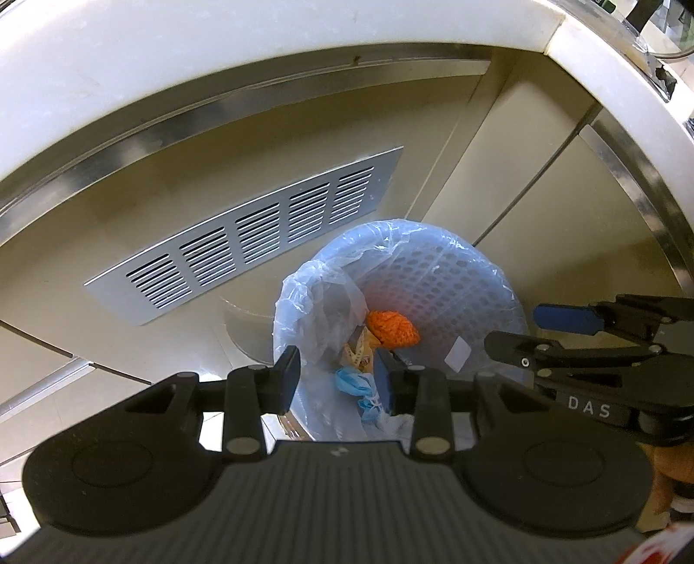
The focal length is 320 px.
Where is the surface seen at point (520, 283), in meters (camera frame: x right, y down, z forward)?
(0.191, 0.010, 0.299)

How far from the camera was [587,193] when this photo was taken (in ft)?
0.628

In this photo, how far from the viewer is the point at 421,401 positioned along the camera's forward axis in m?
0.080

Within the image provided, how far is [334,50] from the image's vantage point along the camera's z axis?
0.389 ft

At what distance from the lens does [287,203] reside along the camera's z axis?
0.205 metres

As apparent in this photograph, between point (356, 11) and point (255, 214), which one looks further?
point (255, 214)

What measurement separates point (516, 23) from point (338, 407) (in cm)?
36.3

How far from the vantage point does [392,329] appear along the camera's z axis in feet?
1.361

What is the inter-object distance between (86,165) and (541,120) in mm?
292

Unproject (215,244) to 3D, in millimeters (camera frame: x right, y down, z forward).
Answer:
(-79, -19, 197)

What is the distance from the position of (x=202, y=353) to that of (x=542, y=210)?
380 mm

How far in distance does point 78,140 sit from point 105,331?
0.167m

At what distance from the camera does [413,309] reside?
40.8 centimetres

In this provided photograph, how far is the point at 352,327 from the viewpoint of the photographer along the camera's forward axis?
405mm

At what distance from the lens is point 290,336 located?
255 mm

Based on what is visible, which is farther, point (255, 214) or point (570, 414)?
point (255, 214)

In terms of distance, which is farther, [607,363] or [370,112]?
[370,112]

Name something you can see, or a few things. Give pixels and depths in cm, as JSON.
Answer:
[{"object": "thin blue plastic bag", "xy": [303, 295], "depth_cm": 26.6}, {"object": "blue scrap", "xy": [354, 383], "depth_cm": 37.9}, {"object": "metal vent grille", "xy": [243, 234], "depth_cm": 20.6}]
